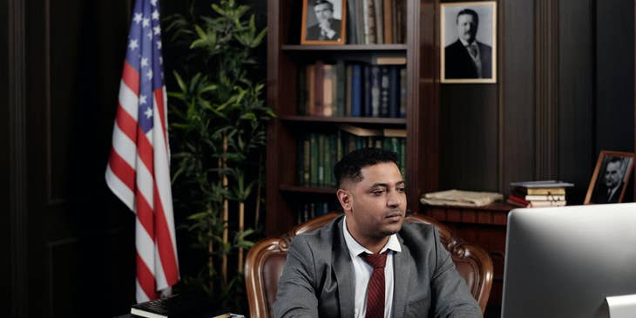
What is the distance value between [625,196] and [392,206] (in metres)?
1.57

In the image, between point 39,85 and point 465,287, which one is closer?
point 465,287

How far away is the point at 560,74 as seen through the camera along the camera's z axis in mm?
3543

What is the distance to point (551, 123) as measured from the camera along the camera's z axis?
11.7 ft

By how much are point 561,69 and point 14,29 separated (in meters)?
2.49

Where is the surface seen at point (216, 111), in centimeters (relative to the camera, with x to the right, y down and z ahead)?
(-48, -23, 354)

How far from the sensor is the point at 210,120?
3.67m

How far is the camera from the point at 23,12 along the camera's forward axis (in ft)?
10.5

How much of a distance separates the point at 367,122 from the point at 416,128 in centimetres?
24

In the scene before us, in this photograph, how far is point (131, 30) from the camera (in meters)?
3.43

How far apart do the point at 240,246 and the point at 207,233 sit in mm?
201

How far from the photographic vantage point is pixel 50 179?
338 centimetres

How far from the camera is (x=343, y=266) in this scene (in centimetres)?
212

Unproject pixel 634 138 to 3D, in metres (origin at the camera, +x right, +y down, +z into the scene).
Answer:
(1.38, -0.09, 3.24)

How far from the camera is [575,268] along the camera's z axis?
1.15 meters

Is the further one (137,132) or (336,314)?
(137,132)

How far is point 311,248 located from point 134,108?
1.60m

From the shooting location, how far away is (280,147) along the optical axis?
3641mm

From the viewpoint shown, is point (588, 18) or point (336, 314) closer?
point (336, 314)

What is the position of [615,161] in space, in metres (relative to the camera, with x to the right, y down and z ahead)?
(1.30, 0.01, 3.25)

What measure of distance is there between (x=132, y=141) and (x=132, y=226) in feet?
2.17
